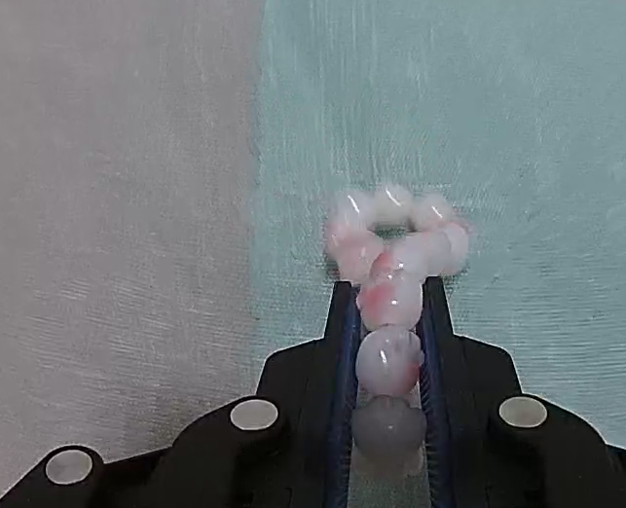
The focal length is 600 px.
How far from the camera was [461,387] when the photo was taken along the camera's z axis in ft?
0.281

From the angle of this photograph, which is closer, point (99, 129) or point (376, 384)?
point (376, 384)

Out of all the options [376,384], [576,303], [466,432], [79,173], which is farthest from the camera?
[79,173]

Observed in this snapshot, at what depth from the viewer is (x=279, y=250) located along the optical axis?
0.169 metres

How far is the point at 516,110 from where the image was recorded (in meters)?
0.181

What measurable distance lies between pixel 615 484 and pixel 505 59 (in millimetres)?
162

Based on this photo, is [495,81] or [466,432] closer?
[466,432]

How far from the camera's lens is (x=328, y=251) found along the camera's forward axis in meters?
0.160

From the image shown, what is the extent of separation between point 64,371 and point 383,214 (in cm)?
10.0

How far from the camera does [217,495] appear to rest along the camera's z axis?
0.067 meters

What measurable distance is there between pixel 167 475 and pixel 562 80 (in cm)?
17.6

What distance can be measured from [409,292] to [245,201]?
2.84 inches

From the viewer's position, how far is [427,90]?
0.186 meters

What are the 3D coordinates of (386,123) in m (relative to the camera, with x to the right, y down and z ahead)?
(0.023, -0.041, 0.183)

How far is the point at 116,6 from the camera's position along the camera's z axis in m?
0.212

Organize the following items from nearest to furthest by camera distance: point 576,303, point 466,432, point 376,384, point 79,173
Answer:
point 466,432 < point 376,384 < point 576,303 < point 79,173

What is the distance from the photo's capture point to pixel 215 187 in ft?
0.582

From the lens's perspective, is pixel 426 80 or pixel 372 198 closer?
pixel 372 198

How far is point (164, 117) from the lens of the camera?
189 millimetres

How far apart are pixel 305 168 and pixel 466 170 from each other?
48 millimetres

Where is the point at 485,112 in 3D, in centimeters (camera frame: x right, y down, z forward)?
(5.5, -4.4, 18.1)

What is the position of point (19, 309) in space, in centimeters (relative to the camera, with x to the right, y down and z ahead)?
(-8.9, 1.9, 16.6)

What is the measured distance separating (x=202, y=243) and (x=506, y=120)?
10.1 cm
